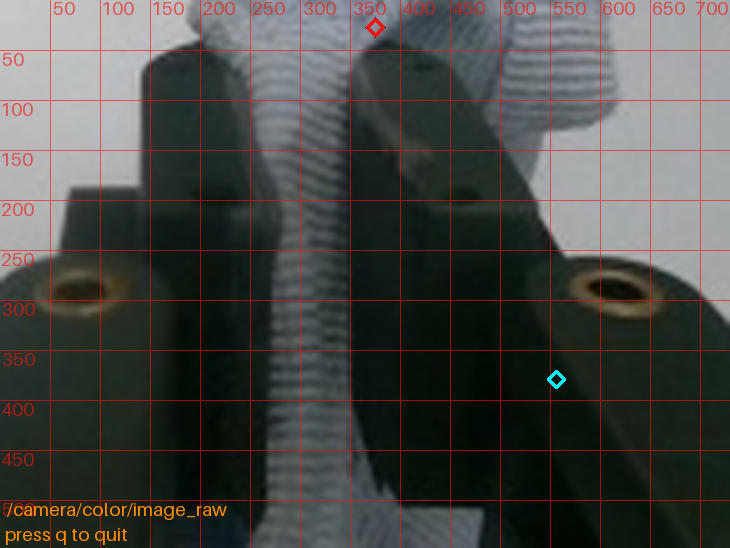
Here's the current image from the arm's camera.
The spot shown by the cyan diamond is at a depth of 3.0 in.
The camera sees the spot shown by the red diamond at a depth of 4.5 in.
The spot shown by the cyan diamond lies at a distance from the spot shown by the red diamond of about 2.0 in.
